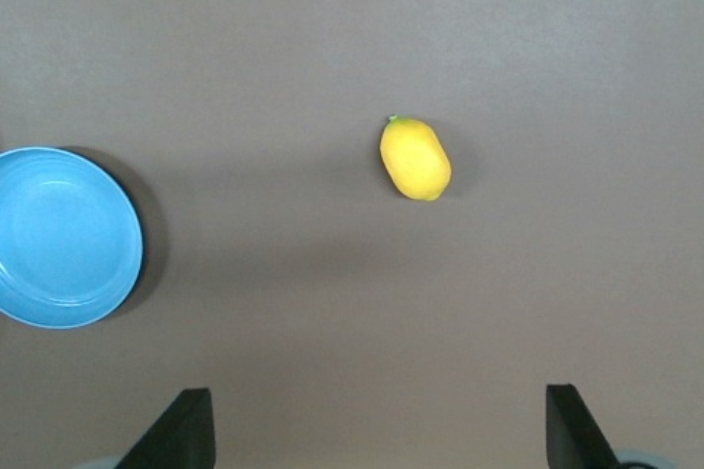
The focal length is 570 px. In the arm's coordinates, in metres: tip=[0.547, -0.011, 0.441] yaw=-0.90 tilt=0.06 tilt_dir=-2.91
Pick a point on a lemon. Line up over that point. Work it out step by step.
Lemon: at (416, 162)
Where the gripper would land: (413, 180)
Gap right in the picture ≈ 0.004 m
Gap up in the picture ≈ 0.018 m
Picture right, in the arm's axes = (cos(yaw), sin(yaw)) = (cos(-0.90), sin(-0.90)) = (0.622, -0.783)
Picture up, in the arm's axes = (-sin(yaw), cos(yaw)) = (0.783, 0.622)
Move = gap right × picture right + gap up × picture up = 0.004 × (0.622, -0.783) + 0.018 × (0.783, 0.622) = (0.017, 0.008) m
Target = tip + move = (0.547, -0.011) + (0.017, 0.008) = (0.564, -0.003) m
Distance to move = √(0.017² + 0.008²) = 0.019 m
Lined up to begin with (within 0.02 m)? 0.019 < 0.02, so yes
